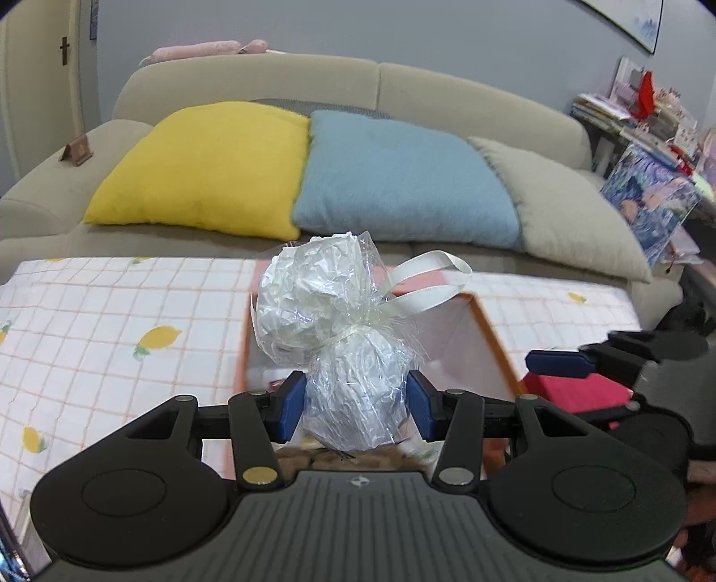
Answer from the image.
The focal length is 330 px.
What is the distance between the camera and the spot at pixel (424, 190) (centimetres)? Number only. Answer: 53.1
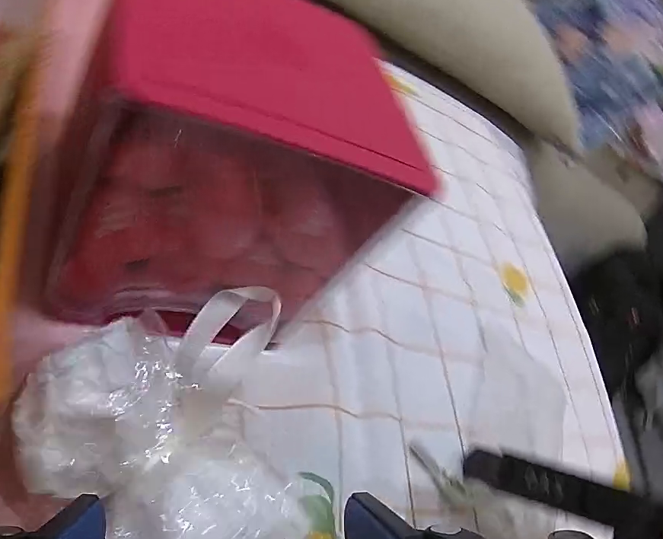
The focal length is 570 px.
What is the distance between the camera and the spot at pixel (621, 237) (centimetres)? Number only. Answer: 96.5
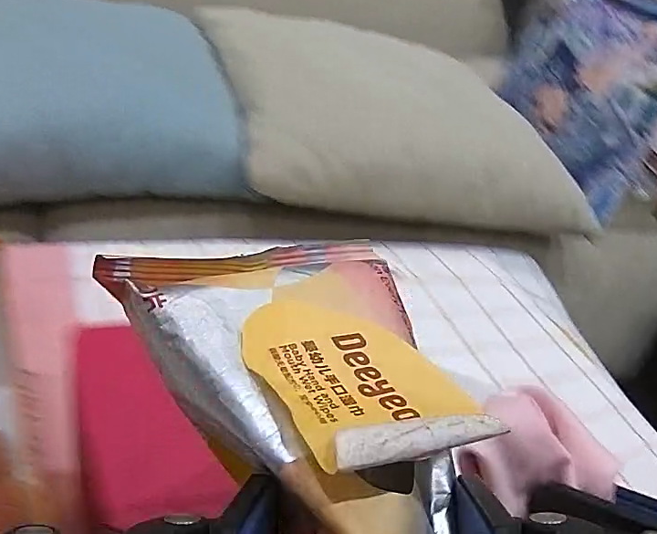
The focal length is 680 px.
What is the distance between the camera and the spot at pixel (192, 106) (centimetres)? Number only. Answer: 65.8
